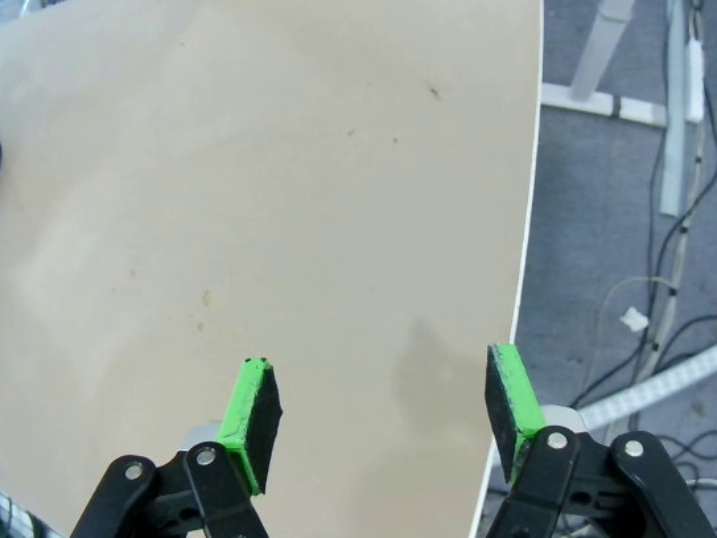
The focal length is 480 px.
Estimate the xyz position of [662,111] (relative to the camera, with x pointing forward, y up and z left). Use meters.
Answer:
(1.084, 0.434, -0.836)

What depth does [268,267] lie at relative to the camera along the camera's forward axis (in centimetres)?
34.4

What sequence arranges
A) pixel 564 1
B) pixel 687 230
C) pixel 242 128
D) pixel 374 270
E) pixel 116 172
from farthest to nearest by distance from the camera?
pixel 564 1 → pixel 687 230 → pixel 116 172 → pixel 242 128 → pixel 374 270

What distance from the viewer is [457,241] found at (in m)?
0.313

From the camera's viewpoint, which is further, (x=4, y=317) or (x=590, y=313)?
(x=590, y=313)

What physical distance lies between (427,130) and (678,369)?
3.626ft

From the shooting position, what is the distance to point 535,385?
1.119 m

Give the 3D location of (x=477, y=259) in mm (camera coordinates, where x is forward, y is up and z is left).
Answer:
(309, 6, -78)

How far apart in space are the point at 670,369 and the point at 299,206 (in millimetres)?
1131

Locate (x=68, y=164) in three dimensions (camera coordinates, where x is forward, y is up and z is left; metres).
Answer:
(0.407, 0.102, 0.289)

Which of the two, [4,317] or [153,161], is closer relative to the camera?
[153,161]

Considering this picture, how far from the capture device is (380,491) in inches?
12.34

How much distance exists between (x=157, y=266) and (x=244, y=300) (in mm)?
87

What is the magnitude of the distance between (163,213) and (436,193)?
0.723ft

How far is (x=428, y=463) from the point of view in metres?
0.307

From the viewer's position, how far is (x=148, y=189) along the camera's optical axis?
37.7 centimetres

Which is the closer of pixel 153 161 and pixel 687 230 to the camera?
pixel 153 161

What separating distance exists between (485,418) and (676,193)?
111.6cm

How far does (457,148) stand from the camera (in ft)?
1.039

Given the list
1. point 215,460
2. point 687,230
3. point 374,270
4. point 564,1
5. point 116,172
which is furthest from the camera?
point 564,1

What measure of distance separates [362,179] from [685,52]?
1338mm

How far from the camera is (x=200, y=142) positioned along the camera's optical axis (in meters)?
0.367

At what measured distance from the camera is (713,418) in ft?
3.224
